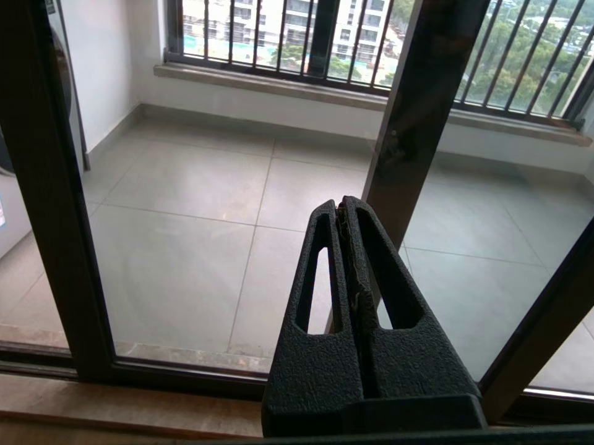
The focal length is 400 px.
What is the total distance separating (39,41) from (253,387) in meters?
0.801

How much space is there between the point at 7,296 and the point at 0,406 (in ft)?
1.139

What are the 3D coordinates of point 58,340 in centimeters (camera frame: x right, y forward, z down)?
(-58.8, 98.1, 29.2)

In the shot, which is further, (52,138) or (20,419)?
(20,419)

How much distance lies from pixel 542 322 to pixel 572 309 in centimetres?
6.4

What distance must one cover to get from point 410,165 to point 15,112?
0.567 metres

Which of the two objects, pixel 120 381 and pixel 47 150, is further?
pixel 120 381

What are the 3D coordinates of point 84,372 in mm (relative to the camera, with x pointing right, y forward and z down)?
(-498, 930, 353)

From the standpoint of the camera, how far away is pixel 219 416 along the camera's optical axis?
926 mm

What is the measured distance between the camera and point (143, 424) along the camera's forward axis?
2.890 ft

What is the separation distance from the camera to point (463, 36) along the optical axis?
49.6 centimetres

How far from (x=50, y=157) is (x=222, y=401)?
66.9 centimetres

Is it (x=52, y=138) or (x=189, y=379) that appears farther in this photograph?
(x=189, y=379)

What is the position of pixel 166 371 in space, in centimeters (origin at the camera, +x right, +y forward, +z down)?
(-31.0, 94.4, 35.4)

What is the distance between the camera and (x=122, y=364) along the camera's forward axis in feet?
3.065

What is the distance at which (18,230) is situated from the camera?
3.870 ft

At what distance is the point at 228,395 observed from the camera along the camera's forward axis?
0.969 meters

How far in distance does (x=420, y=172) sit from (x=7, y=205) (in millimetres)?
1127

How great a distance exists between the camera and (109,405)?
0.907 m

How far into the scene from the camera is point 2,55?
50.7 centimetres

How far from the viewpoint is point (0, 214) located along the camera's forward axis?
109.6cm
